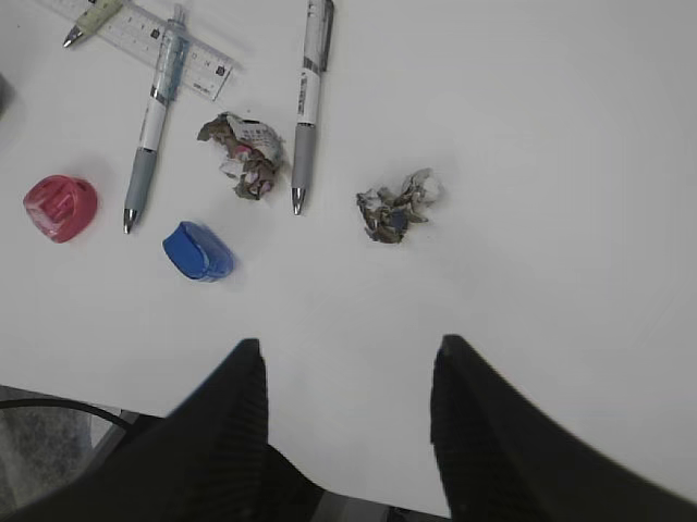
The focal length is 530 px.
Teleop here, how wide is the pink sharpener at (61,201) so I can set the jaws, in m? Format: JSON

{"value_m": 0.040}

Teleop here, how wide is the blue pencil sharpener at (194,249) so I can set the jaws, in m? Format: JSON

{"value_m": 0.039}

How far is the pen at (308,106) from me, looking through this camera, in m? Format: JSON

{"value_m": 0.325}

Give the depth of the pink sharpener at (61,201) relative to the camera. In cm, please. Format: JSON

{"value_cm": 34.4}

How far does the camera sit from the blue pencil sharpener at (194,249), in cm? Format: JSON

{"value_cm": 30.7}

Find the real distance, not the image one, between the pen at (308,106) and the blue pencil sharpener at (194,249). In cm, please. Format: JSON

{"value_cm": 11.0}

